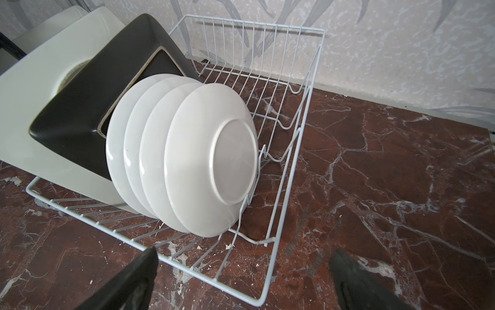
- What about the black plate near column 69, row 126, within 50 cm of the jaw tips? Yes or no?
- Yes
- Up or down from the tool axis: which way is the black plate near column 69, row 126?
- Up
